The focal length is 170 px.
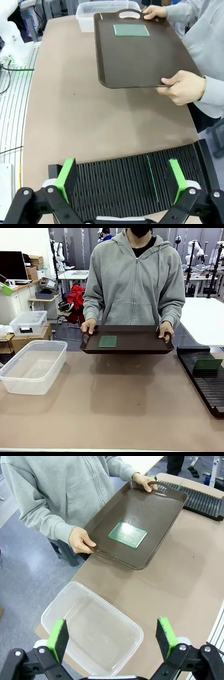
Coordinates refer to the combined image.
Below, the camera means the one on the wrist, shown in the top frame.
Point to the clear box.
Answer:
(105,7)

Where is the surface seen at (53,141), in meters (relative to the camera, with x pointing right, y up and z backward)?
(-0.188, -0.096, -0.511)

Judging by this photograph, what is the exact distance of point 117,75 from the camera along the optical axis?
1.406ft

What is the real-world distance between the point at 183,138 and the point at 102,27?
472 millimetres

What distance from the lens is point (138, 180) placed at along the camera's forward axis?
0.433 meters

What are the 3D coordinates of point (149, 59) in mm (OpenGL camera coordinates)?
(109, 156, -466)

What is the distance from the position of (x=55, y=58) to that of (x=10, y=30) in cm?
35.6

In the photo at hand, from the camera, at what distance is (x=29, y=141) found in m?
0.513

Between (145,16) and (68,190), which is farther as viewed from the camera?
(145,16)

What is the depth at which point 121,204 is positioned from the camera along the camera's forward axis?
40.1 centimetres

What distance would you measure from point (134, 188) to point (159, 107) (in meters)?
0.289

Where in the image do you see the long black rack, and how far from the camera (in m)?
[109, 184], 0.428 m

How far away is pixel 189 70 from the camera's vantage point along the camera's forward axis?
1.458ft

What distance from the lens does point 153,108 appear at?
1.866 feet

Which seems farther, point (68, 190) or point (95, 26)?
point (95, 26)

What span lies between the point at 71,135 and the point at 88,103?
0.128 metres

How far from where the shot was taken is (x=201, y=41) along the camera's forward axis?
1.533ft

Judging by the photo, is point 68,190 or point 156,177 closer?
point 68,190

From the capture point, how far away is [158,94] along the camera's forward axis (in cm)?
59.8
